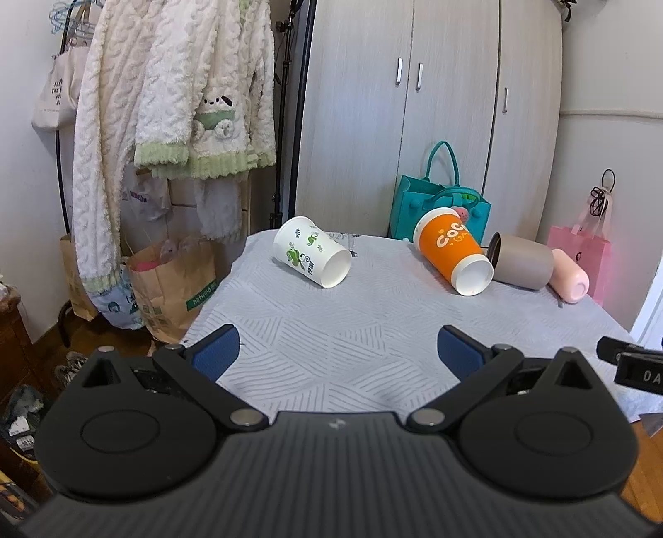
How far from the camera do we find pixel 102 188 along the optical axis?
1.992 ft

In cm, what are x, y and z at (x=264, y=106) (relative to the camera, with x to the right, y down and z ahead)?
(-21.7, -46.3, 85.6)

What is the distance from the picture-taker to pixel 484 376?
0.241ft

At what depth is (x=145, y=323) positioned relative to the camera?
0.905 meters

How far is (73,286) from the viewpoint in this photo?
90.9 cm

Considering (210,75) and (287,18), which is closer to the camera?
(210,75)

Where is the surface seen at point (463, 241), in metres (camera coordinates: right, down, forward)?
(0.178, -0.021, 0.399)

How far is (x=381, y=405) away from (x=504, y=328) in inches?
8.06

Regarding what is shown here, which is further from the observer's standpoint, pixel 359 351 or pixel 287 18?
pixel 287 18

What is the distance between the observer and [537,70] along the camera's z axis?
34.90 inches

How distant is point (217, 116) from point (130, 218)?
0.829 meters

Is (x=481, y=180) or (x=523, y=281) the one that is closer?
(x=523, y=281)

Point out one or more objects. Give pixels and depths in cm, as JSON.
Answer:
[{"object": "grey patterned cloth", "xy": [352, 331], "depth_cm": 29.4}, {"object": "pink cup", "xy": [570, 275], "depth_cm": 38.8}, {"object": "orange paper cup", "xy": [453, 257], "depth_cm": 39.0}, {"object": "taupe cup", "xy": [523, 260], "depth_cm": 40.4}]

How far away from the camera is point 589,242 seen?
2.561ft

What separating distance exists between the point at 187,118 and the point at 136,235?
2.985 feet

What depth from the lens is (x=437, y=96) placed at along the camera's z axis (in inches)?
36.60

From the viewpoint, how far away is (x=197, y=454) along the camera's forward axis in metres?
0.045

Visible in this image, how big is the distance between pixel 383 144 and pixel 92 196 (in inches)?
35.44
